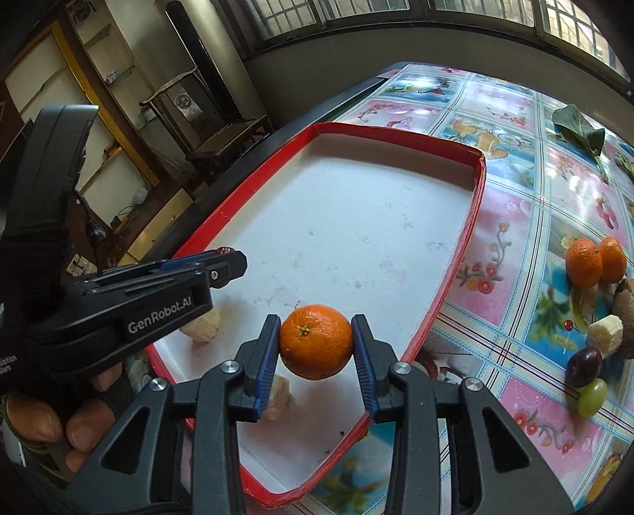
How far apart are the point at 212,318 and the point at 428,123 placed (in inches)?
12.89

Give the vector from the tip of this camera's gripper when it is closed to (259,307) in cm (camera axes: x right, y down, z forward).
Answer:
(-4.1, -0.3, 4.4)

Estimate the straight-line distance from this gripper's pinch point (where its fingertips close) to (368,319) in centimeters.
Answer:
3.6

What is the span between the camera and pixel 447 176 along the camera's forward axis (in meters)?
0.19

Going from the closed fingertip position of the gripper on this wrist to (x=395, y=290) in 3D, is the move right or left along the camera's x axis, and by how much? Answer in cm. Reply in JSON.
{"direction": "right", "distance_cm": 5.1}

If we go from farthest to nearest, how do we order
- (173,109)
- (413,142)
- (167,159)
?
1. (167,159)
2. (173,109)
3. (413,142)

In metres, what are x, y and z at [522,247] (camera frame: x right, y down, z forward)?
(0.158, -0.011, 0.135)

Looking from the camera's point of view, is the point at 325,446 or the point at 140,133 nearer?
the point at 325,446

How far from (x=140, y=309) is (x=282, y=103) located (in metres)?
1.95

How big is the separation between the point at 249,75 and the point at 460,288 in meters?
2.07

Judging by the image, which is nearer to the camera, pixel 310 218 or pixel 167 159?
pixel 310 218

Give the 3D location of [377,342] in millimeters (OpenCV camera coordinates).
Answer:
(26, 33, 93)

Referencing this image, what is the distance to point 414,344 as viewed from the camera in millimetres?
105

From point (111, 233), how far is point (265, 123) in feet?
4.71

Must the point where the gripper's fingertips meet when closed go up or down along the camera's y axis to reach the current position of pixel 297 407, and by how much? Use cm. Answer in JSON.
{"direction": "down", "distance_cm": 5.0}

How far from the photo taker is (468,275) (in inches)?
5.58

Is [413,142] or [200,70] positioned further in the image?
[200,70]

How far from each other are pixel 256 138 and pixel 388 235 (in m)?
1.40

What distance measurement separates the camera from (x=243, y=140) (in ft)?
4.16

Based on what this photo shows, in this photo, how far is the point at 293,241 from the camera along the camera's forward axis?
0.20 metres

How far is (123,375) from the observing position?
0.17m

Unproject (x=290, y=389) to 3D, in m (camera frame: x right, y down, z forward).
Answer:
(-0.014, 0.078, 0.133)

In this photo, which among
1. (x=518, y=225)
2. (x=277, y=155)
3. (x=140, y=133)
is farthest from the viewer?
(x=140, y=133)

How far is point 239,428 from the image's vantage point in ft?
0.41

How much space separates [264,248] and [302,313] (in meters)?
0.11

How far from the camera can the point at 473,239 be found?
0.15 metres

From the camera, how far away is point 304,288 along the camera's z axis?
0.563 ft
